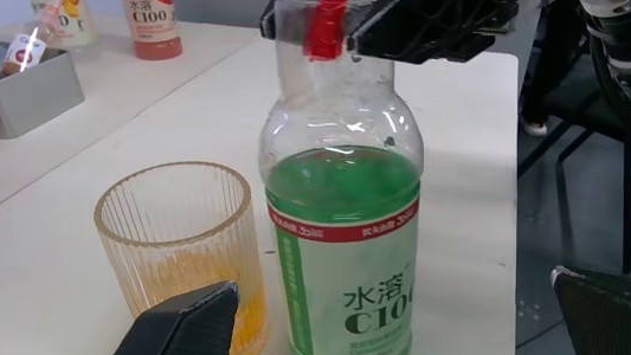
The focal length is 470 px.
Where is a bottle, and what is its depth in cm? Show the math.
Pixel: (342, 141)
Edges: (265, 186), (419, 186)
Size in pixels = 419 − 265 = 154 px
Real size ≈ 5.9 cm
Depth = focal length × real size ÷ size in pixels = 470 × 5.9 ÷ 154 = 18.0 cm
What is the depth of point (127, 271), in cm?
19.9
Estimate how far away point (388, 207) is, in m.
0.173
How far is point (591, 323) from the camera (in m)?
0.086
